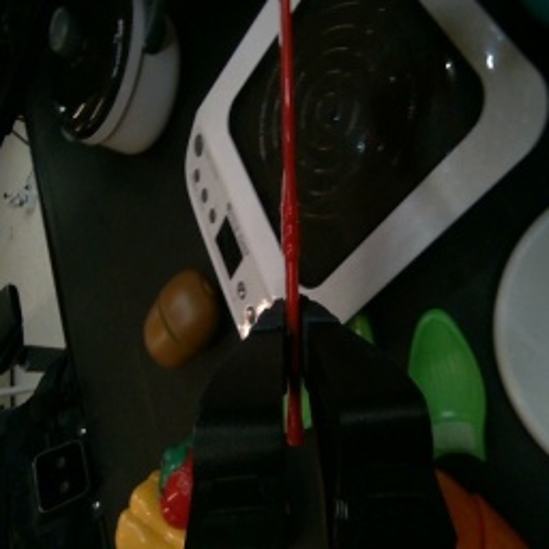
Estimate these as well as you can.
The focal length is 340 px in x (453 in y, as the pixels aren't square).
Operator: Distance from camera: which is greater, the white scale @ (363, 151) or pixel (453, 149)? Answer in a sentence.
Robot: Between pixel (453, 149) and the white scale @ (363, 151), the one that lies farther from the camera is the white scale @ (363, 151).
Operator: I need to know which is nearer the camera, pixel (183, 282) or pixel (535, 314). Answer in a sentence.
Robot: For pixel (183, 282) versus pixel (535, 314), closer to the camera is pixel (535, 314).
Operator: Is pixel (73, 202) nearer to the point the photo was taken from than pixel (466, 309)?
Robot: no
